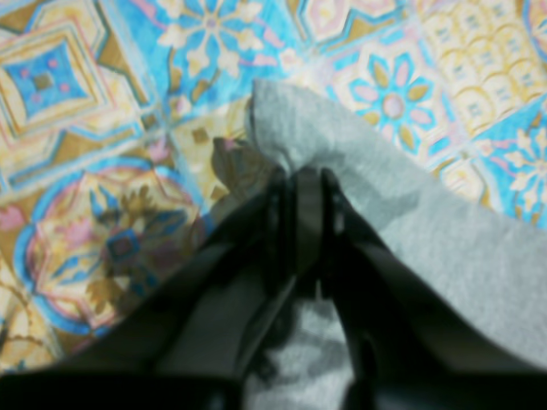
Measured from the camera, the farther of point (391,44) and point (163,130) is point (391,44).
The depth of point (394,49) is 0.198m.
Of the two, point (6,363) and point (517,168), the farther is point (517,168).
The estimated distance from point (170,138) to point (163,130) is 0.006m.
